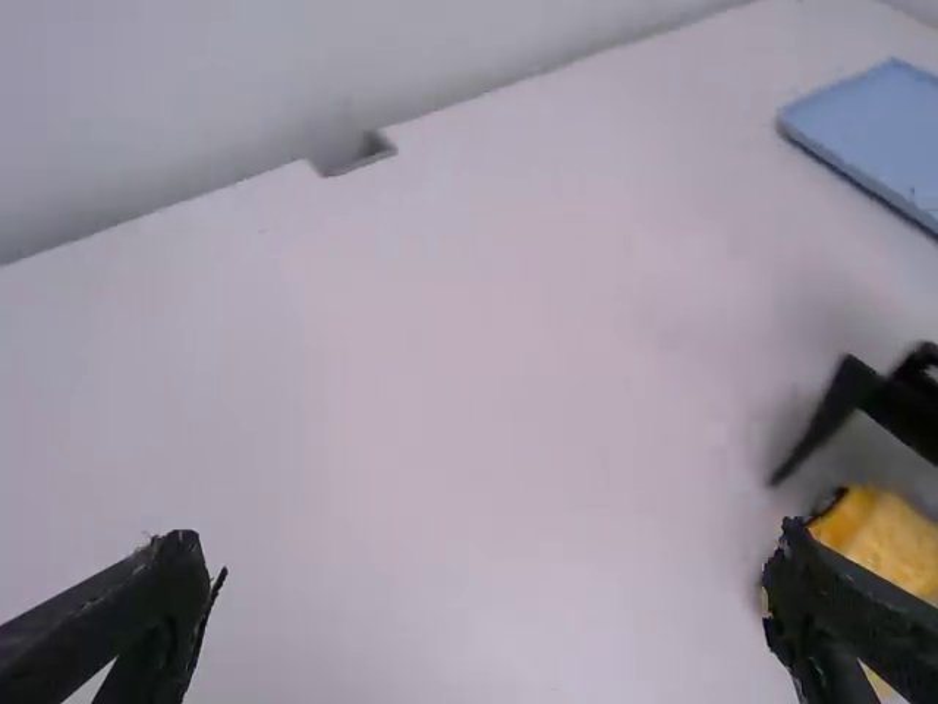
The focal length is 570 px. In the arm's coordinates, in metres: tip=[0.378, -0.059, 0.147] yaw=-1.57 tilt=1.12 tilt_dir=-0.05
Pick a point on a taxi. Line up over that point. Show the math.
Taxi: at (888, 543)
Spot straight below the gripper: below the picture
Gap right in the picture ≈ 0.205 m
Gap up in the picture ≈ 0.063 m
Picture right, in the arm's axes = (cos(yaw), sin(yaw)) = (cos(-1.57), sin(-1.57)) = (0.001, -1.000)
Picture up, in the arm's axes = (-sin(yaw), cos(yaw)) = (1.000, 0.001)
Move = gap right × picture right + gap up × picture up = 0.205 × (0.001, -1.000) + 0.063 × (1.000, 0.001) = (0.063, -0.205) m
Target = tip + move = (0.378, -0.059) + (0.063, -0.205) = (0.441, -0.264) m
Distance to move = √(0.063² + (-0.205)²) = 0.214 m
Lined up before moving (within 0.02 m)? 0.214 ≥ 0.02, so no
